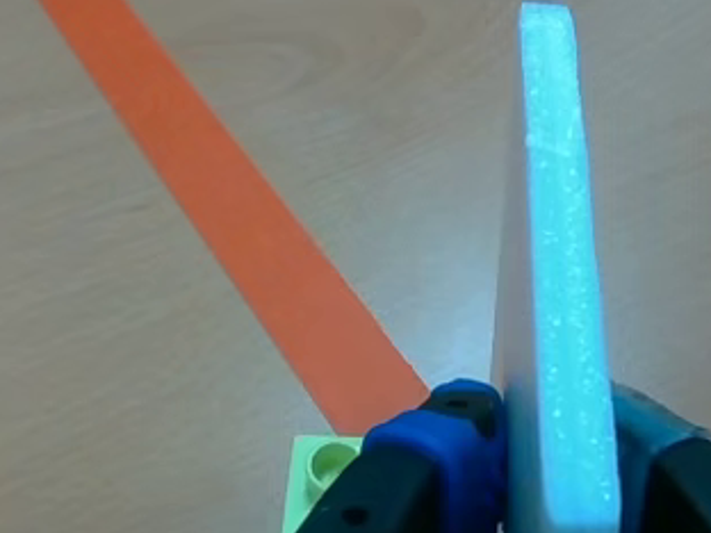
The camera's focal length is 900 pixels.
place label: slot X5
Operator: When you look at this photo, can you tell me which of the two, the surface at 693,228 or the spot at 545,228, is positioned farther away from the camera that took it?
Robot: surface at 693,228
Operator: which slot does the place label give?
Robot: The label gives slot X5.
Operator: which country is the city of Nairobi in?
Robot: Kenya
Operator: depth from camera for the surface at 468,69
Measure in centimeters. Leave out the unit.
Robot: 23.5
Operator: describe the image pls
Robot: A gripper with blue and black fingers holds a thin light-blue slab upright, near an orange strip and a green studded block.
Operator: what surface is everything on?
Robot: It's a light wood-grain surface, likely a tabletop.
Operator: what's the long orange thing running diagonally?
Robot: a flat orange strip
